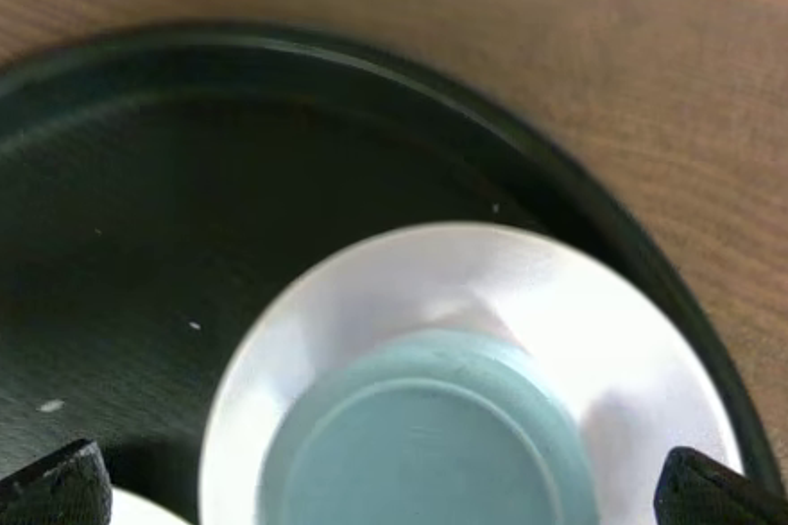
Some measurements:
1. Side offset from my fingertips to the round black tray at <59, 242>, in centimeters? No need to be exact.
left 12
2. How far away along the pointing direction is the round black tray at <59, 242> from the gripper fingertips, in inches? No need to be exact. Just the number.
5
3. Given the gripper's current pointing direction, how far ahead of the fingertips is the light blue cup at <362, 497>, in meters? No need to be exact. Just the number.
0.03
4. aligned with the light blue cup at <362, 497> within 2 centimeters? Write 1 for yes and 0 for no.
0
